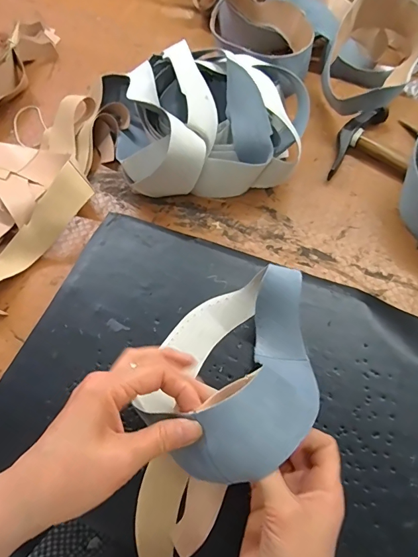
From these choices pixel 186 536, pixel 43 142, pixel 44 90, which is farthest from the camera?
pixel 44 90

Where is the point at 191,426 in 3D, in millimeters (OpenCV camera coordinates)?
(-12, 101, 261)

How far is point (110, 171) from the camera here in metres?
0.551

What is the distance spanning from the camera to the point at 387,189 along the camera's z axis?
20.94 inches

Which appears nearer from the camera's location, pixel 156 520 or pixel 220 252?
pixel 156 520

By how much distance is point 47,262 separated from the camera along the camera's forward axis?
47.7 centimetres

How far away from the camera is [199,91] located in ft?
1.528

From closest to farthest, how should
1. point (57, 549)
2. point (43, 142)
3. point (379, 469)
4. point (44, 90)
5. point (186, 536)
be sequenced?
point (186, 536) → point (379, 469) → point (57, 549) → point (43, 142) → point (44, 90)

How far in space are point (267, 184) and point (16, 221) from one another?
12.55 inches

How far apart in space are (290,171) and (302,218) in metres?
0.062

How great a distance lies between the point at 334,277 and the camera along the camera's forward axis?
0.471 meters

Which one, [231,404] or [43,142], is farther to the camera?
[43,142]

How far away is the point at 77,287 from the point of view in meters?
0.441

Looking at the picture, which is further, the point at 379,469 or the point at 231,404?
the point at 379,469

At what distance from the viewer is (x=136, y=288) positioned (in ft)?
1.446

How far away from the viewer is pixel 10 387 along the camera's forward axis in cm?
38.6

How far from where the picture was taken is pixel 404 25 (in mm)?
624

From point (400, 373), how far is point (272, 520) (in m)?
0.212

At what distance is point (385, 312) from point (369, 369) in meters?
0.071

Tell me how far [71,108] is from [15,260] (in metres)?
0.244

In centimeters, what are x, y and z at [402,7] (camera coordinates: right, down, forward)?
(29.2, -40.9, 61.1)

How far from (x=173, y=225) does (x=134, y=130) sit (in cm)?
16.0

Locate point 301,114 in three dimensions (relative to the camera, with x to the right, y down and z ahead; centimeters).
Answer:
(12.1, -21.6, 52.5)
